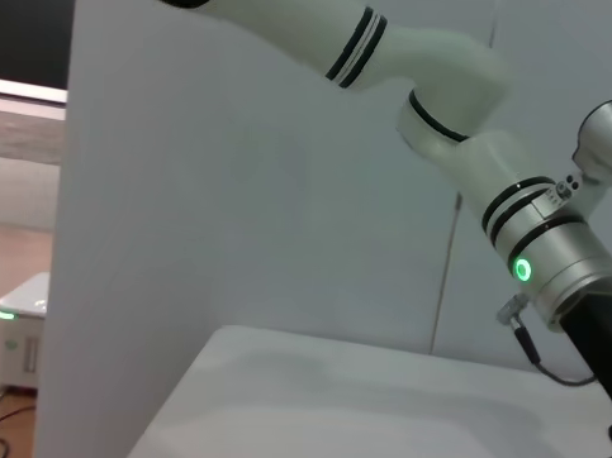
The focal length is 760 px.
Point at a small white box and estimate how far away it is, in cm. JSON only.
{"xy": [19, 313], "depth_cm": 202.7}
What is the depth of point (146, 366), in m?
0.78
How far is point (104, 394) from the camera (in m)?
0.78
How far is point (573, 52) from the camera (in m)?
0.74
